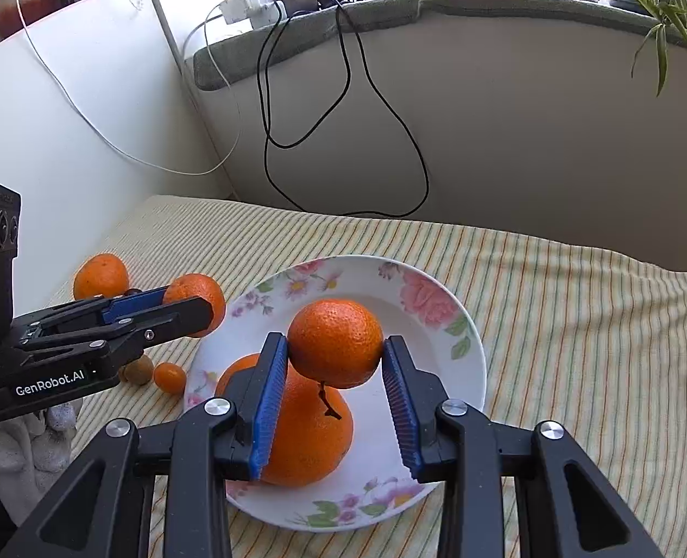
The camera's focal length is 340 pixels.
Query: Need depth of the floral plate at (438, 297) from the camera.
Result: That's 0.197 m.
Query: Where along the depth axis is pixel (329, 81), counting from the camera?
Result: Estimated at 0.402 m.
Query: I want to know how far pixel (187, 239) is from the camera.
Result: About 0.368 m from the camera.
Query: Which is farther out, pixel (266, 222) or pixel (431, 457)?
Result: Pixel (266, 222), by depth.
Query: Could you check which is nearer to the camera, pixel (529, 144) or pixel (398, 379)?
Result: The nearer one is pixel (398, 379).
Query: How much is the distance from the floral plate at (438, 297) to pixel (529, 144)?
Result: Straight line: 0.292 m.
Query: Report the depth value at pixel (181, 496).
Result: 0.048 m from the camera.
